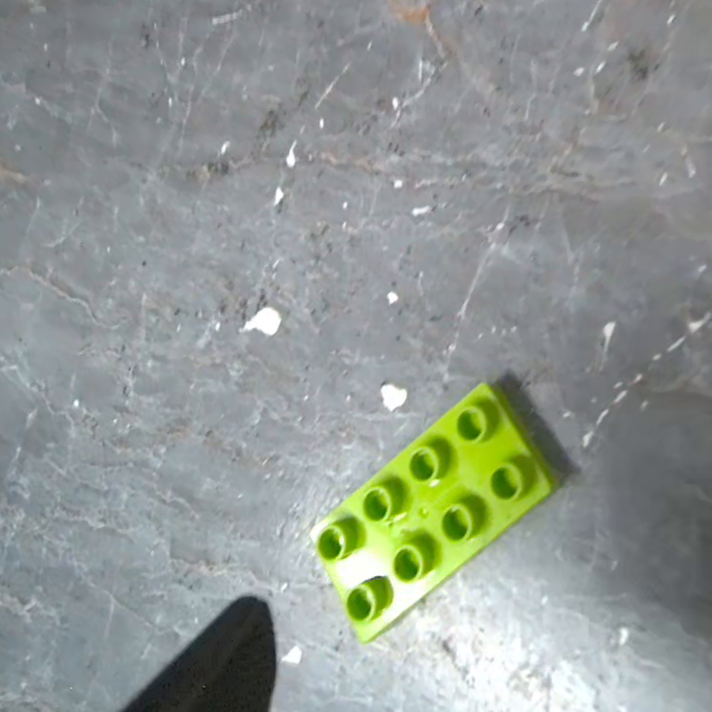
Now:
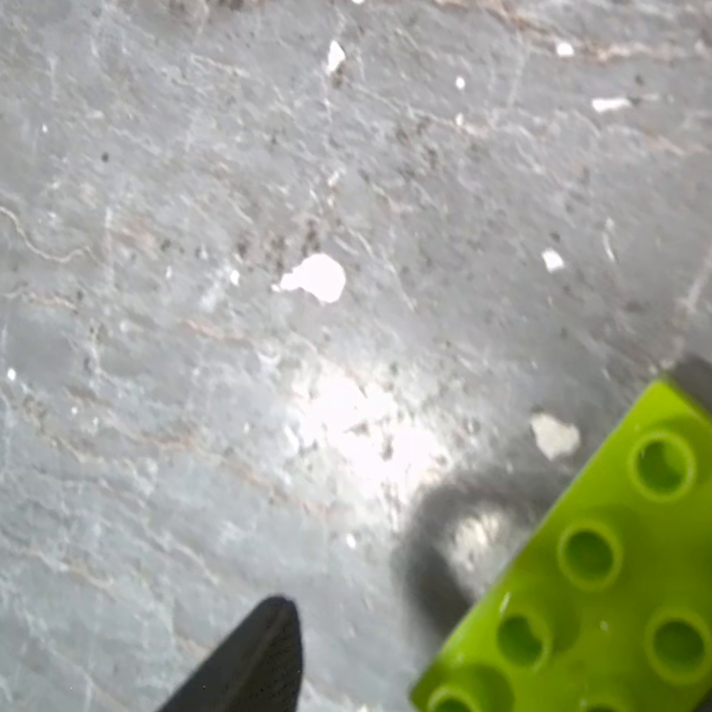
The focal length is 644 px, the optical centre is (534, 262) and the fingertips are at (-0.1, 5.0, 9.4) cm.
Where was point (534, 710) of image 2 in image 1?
[371, 542]
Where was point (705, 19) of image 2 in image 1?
[466, 164]
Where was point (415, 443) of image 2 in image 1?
[318, 412]
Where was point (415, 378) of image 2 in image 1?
[318, 373]
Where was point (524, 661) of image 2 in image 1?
[375, 518]
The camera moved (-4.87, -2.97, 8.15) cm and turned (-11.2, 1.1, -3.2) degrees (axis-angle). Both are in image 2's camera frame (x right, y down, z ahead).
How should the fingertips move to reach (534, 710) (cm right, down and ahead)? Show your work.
In image 1: (371, 542)
Lens distortion: small
Corrected for the turn = (371, 542) rotated by (11.2, -1.1, 3.2) degrees = (357, 394)
Shift in y = 394 - 710 = -316 px
Pixels from centre = 394 - 262 = 132 px
Depth = (focal length · move down - pixels from centre · move ahead) / shift = (644 · (-2.97) - 132 · 8.15) / (-316) = (-1912.68 - 1075.8) / (-316) = -2988.48 / (-316) = 9.5 cm
Right of the camera ≈ 0.0 cm
Down from the camera ≈ 6.2 cm
From the fingertips = (right, down, depth) - fingertips = (0.0, 6.2, 9.5) - (-0.1, 5.0, 9.4) = (0.1, 1.2, 0.1) cm
Between the fingers? maybe
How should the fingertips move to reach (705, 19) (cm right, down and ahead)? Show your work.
In image 1: (466, 164)
Lens distortion: small
Corrected for the turn = (466, 164) rotated by (11.2, -1.1, 3.2) degrees = (459, 25)
Shift in x = 459 - 705 = -246 px
Pixels from centre = 459 - 534 = -75 px
Depth = (focal length · move right - pixels from centre · move ahead) / shift = (644 · (-4.87) - (-75) · 8.15) / (-246) = (-3136.28 - (-611.25)) / (-246) = -2525.03 / (-246) = 10.3 cm
Right of the camera ≈ 2.7 cm
Down from the camera ≈ -3.7 cm
From the fingertips = (right, down, depth) - fingertips = (2.7, -3.7, 10.3) - (-0.1, 5.0, 9.4) = (2.8, -8.7, 0.9) cm
Between the fingers? no
